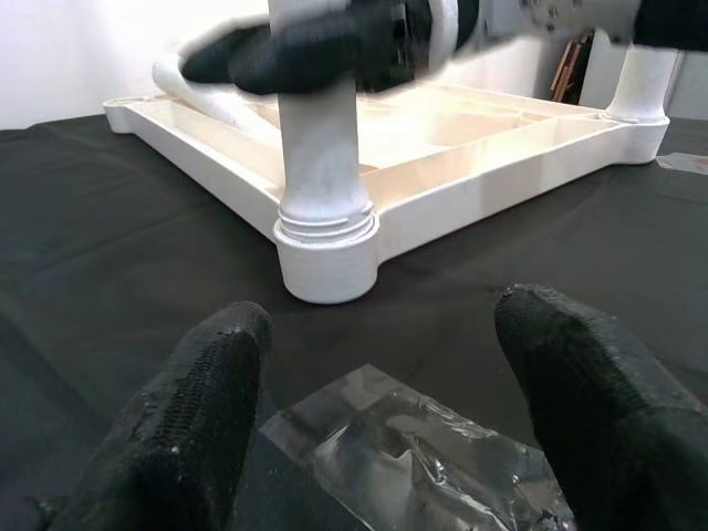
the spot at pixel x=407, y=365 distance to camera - 8.6 inches.
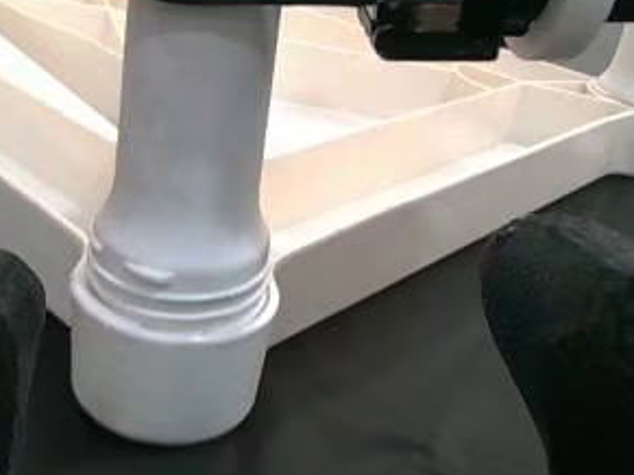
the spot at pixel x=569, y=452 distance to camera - 3.4 inches.
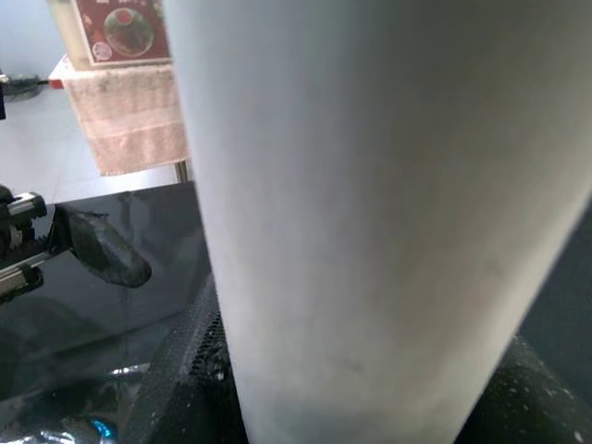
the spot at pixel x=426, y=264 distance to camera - 1.8 inches.
